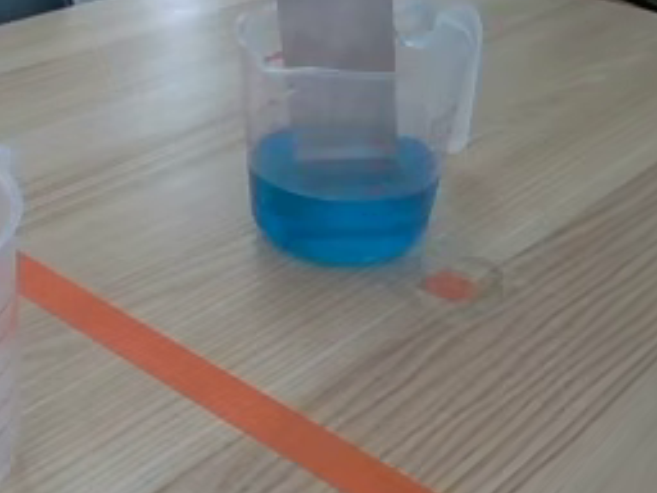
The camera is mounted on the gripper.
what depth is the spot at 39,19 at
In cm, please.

Its depth is about 71.7 cm.

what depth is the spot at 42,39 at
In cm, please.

Its depth is about 67.4 cm.

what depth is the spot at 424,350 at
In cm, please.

Its depth is about 37.9 cm.

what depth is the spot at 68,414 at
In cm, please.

Its depth is about 33.0 cm.

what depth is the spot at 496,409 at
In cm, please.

Its depth is about 35.1 cm.

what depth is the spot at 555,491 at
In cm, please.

Its depth is about 31.4 cm.

